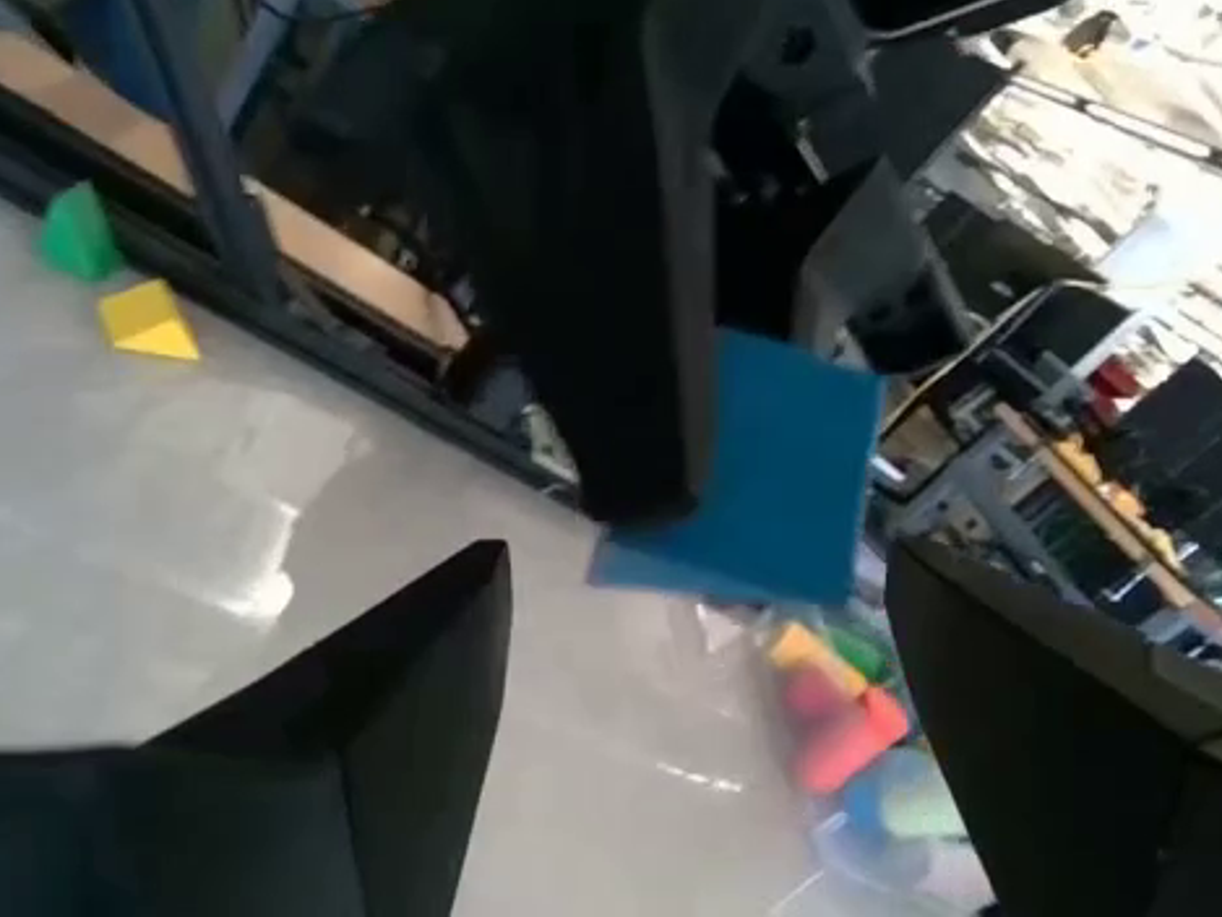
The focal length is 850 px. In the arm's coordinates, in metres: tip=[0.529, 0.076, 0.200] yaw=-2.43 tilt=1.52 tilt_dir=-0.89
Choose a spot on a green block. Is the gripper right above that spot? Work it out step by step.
Green block: at (74, 243)
Going straight down, the gripper lands at: (691, 591)
Gap right in the picture ≈ -0.201 m
Gap up in the picture ≈ 0.294 m
Picture right, in the arm's axes = (cos(yaw), sin(yaw)) = (cos(-2.43), sin(-2.43)) = (-0.757, -0.653)
Picture up, in the arm's axes = (-sin(yaw), cos(yaw)) = (0.653, -0.757)
Move = gap right · picture right + gap up · picture up = -0.201 · (-0.757, -0.653) + 0.294 · (0.653, -0.757) = (0.344, -0.091) m
Target = tip + move = (0.529, 0.076) + (0.344, -0.091) = (0.873, -0.015) m
Distance to move = √(0.344² + (-0.091)²) = 0.356 m
Lined up (within 0.02 m)? 0.356 ≥ 0.02, so no
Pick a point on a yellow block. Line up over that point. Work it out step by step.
Yellow block: at (142, 319)
Going straight down, the gripper lands at: (691, 591)
Gap right in the picture ≈ -0.157 m
Gap up in the picture ≈ 0.279 m
Picture right, in the arm's axes = (cos(yaw), sin(yaw)) = (cos(-2.43), sin(-2.43)) = (-0.757, -0.653)
Picture up, in the arm's axes = (-sin(yaw), cos(yaw)) = (0.653, -0.757)
Move = gap right · picture right + gap up · picture up = -0.157 · (-0.757, -0.653) + 0.279 · (0.653, -0.757) = (0.301, -0.109) m
Target = tip + move = (0.529, 0.076) + (0.301, -0.109) = (0.830, -0.033) m
Distance to move = √(0.301² + (-0.109)²) = 0.320 m
Lined up before moving (within 0.02 m)? 0.320 ≥ 0.02, so no
